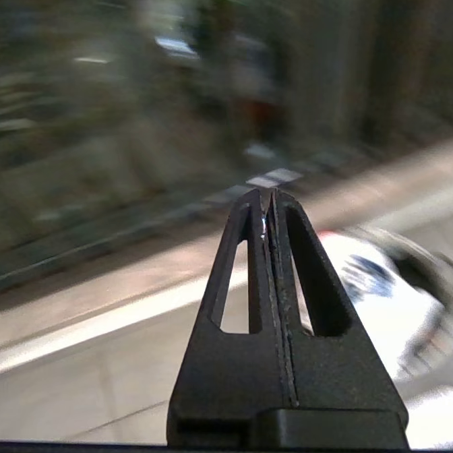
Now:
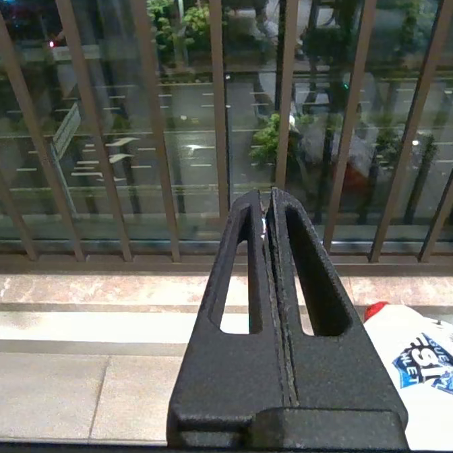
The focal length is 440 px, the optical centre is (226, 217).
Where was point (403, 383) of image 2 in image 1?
hidden
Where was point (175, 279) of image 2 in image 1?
[137, 273]
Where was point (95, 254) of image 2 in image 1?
[52, 274]
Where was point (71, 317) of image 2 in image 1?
[57, 336]
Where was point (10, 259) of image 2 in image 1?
out of view
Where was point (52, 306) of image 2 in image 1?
[36, 336]
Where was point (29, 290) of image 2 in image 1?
[4, 330]
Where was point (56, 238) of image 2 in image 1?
[12, 277]
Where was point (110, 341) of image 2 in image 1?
[100, 341]
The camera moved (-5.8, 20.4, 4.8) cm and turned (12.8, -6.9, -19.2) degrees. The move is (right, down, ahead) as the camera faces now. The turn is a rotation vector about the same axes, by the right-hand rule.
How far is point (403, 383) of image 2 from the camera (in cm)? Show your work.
Match in image 1: hidden, so can't triangulate
Estimated depth ~ 75.9 cm
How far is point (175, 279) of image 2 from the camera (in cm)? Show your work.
Match in image 1: (137, 273)
Lens distortion: small
Corrected for the turn = (137, 273) rotated by (-12.8, 6.9, 19.2) degrees = (157, 348)
Shift in y = 348 - 279 = 69 px
Pixels from centre = 348 - 217 = 131 px
Depth = (focal length * move down - pixels from centre * move ahead) / shift = (440 * 20.4 - 131 * 4.8) / 69 = (8976 - 628.8) / 69 = 8347.2 / 69 = 121.0 cm
